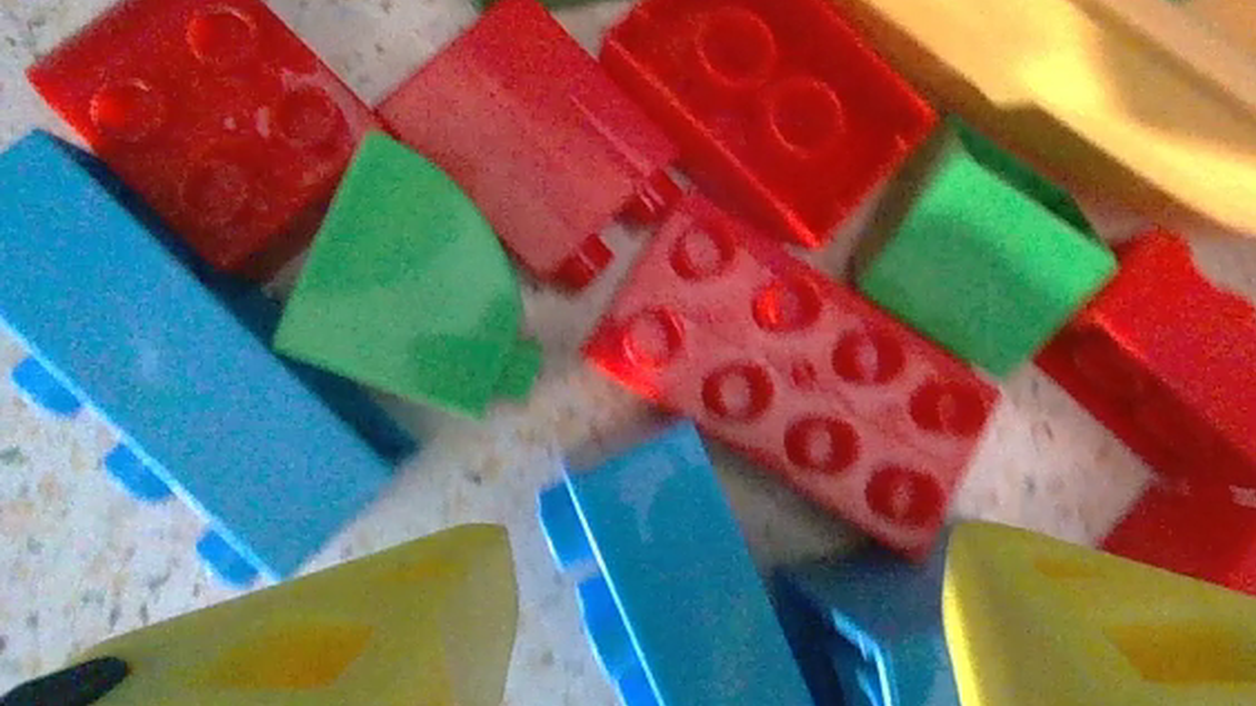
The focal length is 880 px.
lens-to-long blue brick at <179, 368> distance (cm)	10.8
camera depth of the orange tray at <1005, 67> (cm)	13.6
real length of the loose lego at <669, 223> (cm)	6.2
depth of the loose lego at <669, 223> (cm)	13.7
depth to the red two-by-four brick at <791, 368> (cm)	13.7
